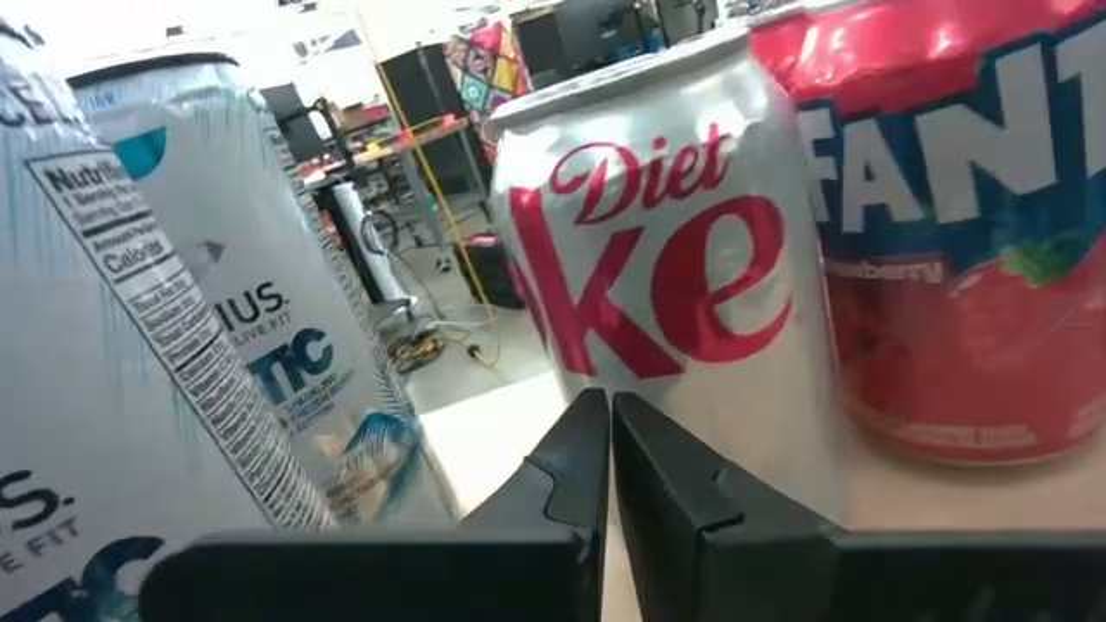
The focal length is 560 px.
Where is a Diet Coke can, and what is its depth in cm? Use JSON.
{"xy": [650, 201], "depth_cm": 9.5}
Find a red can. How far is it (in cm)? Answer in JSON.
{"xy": [946, 88], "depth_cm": 10.7}
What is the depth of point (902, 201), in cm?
12.0
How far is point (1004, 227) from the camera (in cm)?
11.5
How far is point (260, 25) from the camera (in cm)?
419.5
